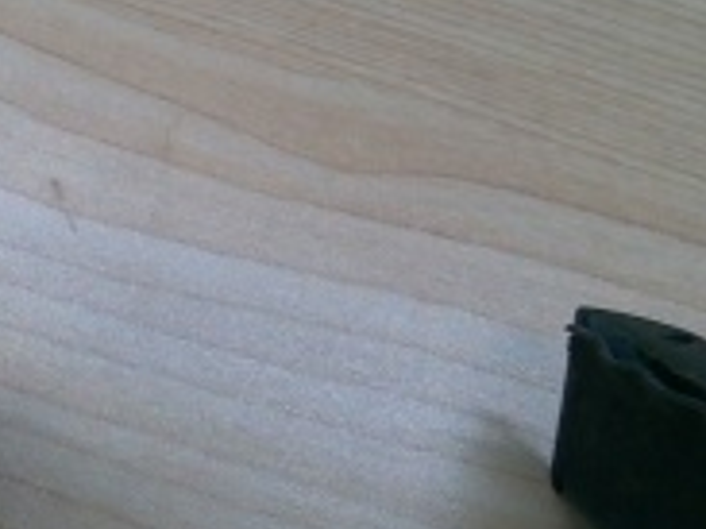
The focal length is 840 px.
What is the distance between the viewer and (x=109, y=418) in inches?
3.98

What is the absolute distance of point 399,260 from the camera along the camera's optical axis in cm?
12.2

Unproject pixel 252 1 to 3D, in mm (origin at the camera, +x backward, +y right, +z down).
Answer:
(-144, -17, -45)

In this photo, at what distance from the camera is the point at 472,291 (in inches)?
4.77

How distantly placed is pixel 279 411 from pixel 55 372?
29 millimetres

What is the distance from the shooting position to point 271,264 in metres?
0.117

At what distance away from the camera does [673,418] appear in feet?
0.258

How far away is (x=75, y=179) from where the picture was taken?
0.389 ft

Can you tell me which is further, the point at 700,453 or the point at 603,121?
the point at 603,121

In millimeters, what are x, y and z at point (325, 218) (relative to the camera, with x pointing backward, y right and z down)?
(-123, -4, -7)

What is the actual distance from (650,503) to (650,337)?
15 mm

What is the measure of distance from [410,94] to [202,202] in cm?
3.9

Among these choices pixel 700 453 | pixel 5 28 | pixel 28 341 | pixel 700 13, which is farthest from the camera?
pixel 700 13

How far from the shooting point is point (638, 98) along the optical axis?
14.6 centimetres

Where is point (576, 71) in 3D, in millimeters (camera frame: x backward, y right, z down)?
(-147, 35, -31)

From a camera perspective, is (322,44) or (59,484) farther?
(322,44)

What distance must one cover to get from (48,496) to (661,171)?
3.98 inches

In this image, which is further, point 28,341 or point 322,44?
point 322,44

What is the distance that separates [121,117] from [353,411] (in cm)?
5.7

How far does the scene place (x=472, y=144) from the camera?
135 mm

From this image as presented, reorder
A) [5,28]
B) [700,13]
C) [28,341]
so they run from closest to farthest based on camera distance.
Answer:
1. [28,341]
2. [5,28]
3. [700,13]

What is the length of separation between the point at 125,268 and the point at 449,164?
0.052m

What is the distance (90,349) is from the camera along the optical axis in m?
0.105
